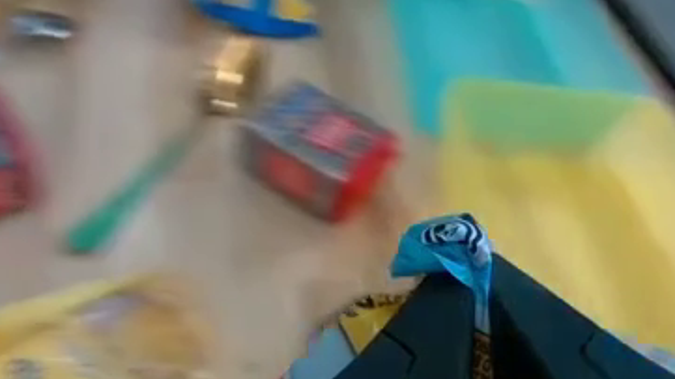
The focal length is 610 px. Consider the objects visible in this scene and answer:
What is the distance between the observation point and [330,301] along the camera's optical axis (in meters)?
0.365

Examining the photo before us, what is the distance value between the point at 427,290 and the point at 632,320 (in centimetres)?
35.9

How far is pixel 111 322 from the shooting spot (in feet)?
0.970

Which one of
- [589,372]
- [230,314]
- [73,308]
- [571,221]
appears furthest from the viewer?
[571,221]

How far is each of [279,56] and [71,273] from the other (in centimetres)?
24.1

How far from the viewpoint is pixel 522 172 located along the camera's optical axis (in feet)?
1.526

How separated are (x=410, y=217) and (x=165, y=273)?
6.28 inches

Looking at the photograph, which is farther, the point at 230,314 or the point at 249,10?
the point at 249,10

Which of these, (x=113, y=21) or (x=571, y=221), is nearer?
(x=571, y=221)

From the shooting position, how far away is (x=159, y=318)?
0.991 ft

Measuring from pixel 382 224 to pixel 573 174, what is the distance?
0.177 meters

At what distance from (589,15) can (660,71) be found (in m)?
0.108

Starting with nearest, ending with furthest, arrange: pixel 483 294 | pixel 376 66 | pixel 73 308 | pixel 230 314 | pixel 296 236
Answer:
pixel 483 294 → pixel 73 308 → pixel 230 314 → pixel 296 236 → pixel 376 66

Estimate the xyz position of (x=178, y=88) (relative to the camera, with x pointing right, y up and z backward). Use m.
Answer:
(-0.114, 0.074, -0.464)

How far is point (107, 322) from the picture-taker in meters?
0.295

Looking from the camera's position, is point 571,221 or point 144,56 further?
point 144,56

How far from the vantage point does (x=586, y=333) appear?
73mm

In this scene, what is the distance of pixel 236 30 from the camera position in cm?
52.2

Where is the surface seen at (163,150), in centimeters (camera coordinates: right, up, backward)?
(-11.2, 2.6, -42.1)

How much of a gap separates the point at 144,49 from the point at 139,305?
24.8 cm

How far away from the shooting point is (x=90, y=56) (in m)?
0.469

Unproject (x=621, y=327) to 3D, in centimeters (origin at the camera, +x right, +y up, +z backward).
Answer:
(18.9, -9.2, -38.4)

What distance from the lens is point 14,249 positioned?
356 millimetres
